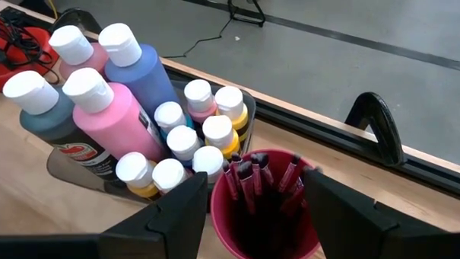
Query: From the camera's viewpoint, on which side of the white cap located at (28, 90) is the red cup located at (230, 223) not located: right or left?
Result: left
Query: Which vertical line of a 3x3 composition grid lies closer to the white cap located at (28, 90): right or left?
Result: left
